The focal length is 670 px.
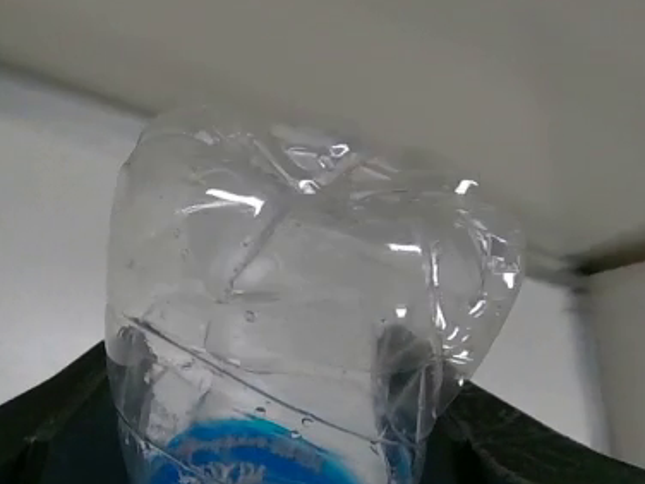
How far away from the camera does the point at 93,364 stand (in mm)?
116

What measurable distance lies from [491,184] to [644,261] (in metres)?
0.308

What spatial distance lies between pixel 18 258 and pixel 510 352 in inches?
21.98

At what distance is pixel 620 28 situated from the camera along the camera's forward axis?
541 mm

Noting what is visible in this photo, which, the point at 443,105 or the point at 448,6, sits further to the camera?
the point at 443,105

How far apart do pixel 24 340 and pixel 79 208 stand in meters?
0.120

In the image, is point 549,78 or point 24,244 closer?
point 24,244

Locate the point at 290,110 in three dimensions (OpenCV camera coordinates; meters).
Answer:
(-0.030, -0.121, 0.628)

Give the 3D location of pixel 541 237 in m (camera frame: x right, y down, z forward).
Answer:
(0.283, -0.005, 0.884)

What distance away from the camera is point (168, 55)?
21.88 inches

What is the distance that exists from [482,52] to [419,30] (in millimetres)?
63

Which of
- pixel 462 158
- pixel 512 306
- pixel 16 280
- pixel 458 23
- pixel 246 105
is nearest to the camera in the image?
pixel 16 280

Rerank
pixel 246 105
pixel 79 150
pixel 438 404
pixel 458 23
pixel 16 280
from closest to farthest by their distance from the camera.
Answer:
1. pixel 438 404
2. pixel 16 280
3. pixel 458 23
4. pixel 79 150
5. pixel 246 105

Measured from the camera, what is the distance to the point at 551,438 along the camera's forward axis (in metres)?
0.085

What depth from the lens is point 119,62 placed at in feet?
1.847

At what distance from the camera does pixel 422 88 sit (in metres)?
0.603

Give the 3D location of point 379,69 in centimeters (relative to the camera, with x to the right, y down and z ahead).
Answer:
(4.8, -14.6, 57.8)

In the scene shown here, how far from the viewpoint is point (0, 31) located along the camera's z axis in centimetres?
52.6

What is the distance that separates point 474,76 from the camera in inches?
23.24

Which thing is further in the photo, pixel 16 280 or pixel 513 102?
pixel 513 102

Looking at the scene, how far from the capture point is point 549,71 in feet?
1.922

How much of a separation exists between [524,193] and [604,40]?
246mm

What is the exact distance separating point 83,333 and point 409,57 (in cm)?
34.6
